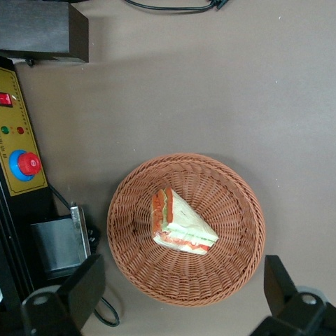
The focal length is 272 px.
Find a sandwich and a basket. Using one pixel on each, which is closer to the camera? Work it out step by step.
Sandwich: at (181, 224), depth ~ 43.0 cm
Basket: at (131, 231), depth ~ 54.7 cm
Depths: 43.0 < 54.7
Answer: sandwich
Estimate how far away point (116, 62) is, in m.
0.523
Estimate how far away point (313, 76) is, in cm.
49.7
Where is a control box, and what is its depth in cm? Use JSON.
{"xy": [12, 140], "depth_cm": 49.0}
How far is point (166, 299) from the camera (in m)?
0.514
